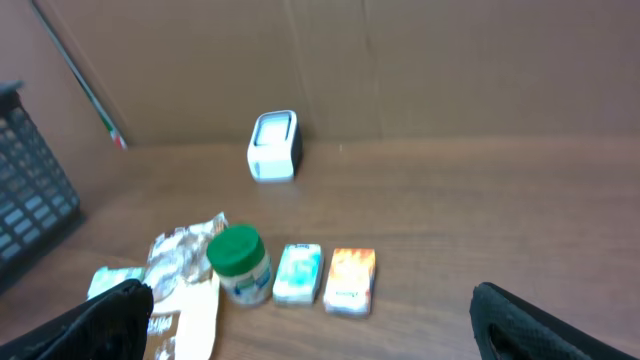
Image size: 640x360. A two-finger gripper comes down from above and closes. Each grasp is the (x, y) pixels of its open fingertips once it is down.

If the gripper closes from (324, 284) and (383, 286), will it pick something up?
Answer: Yes

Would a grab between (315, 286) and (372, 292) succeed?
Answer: No

